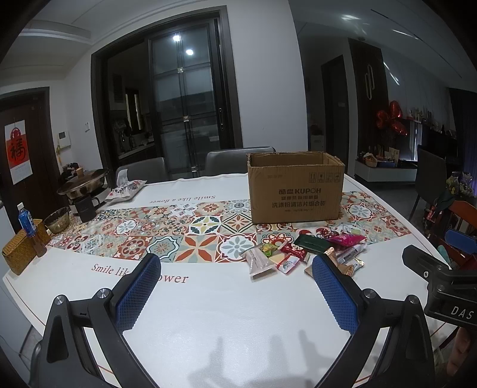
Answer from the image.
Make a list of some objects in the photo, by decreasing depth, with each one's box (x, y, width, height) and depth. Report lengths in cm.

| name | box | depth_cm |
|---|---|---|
| woven basket | [365, 155, 12, 12] | 189.1 |
| red balloon | [376, 110, 13, 19] | 177.3 |
| black chair | [115, 157, 54, 27] | 97.9 |
| black chair | [205, 147, 70, 29] | 90.8 |
| black mug | [73, 195, 26, 28] | 56.5 |
| brown cardboard box | [248, 152, 97, 72] | 39.8 |
| snack packet | [261, 244, 17, 13] | 35.3 |
| snack packet | [279, 242, 28, 19] | 33.0 |
| snack packet | [326, 234, 40, 13] | 31.4 |
| snack packet | [277, 254, 24, 20] | 31.3 |
| snack packet | [241, 244, 35, 33] | 31.2 |
| snack packet | [337, 244, 29, 20] | 29.7 |

